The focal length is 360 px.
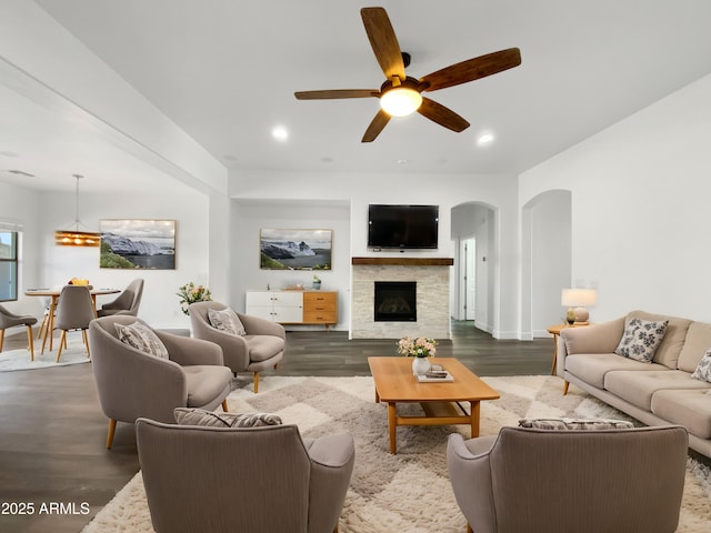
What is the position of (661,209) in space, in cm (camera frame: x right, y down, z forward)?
(297, -55, 348)

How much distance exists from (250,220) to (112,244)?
283cm

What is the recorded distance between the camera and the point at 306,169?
605cm

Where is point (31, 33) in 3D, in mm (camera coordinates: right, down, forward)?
(-2002, -1439, 2223)

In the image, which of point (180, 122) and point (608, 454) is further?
point (180, 122)

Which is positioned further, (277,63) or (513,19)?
(277,63)

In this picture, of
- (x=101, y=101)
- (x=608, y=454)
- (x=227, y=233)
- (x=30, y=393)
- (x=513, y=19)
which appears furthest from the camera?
(x=227, y=233)

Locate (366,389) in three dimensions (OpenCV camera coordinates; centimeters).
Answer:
(11, 124, 365)

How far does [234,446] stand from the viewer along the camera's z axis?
47.3 inches

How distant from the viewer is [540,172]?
5.61m

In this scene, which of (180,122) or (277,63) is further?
(180,122)

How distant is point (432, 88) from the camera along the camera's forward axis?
2.48 metres

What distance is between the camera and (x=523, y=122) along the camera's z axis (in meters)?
4.03

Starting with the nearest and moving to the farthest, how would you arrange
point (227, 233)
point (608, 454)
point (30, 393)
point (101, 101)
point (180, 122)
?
point (608, 454) < point (101, 101) < point (30, 393) < point (180, 122) < point (227, 233)

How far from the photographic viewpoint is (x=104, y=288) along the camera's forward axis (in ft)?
23.7

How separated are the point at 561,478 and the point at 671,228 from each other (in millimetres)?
3314

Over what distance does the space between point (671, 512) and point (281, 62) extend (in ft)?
11.3

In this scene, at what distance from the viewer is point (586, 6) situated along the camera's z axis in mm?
2242

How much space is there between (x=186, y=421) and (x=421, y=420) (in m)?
1.65

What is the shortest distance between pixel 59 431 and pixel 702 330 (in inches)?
202

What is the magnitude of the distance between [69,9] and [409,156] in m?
3.98

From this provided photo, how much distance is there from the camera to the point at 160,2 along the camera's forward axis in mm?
2234

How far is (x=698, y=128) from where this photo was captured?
3148 millimetres
